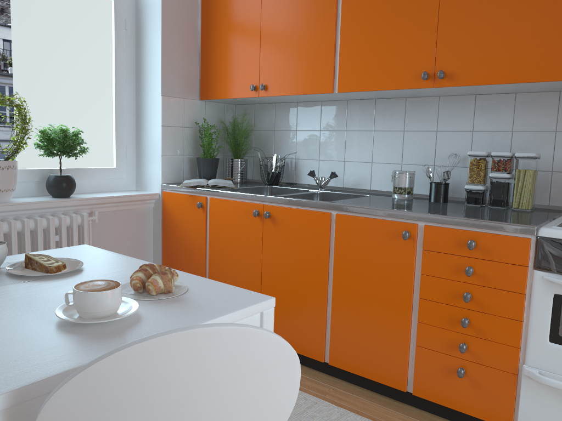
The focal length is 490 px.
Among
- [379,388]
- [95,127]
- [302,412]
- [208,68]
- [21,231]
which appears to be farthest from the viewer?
[208,68]

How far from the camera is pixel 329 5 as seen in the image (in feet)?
8.44

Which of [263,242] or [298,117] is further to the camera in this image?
[298,117]

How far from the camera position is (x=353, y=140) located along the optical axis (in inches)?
116

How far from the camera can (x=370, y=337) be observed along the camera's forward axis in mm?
2215

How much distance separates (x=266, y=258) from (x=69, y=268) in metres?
1.35

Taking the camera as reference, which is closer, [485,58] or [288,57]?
[485,58]

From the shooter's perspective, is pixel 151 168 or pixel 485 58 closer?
pixel 485 58

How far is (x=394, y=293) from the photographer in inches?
83.5

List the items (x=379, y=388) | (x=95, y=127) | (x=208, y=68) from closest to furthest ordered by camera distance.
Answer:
(x=379, y=388), (x=95, y=127), (x=208, y=68)

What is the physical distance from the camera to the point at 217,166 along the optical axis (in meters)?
3.16

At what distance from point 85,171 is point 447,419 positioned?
234 cm

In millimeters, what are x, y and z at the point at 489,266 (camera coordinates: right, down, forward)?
(853, 236, 1862)

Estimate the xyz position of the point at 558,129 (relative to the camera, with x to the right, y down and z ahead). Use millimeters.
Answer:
(1359, -353, 2259)

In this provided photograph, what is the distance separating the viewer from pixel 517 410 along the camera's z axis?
1850 millimetres

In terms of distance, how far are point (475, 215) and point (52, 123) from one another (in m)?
2.27

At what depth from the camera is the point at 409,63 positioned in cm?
232

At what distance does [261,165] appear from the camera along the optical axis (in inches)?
125

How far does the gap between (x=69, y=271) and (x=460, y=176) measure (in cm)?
203

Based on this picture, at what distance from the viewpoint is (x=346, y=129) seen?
9.75 ft

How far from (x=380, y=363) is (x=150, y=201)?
173cm

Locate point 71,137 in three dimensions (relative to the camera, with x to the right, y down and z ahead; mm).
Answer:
(-1083, -377, 2703)

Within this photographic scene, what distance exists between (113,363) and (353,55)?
2197 millimetres
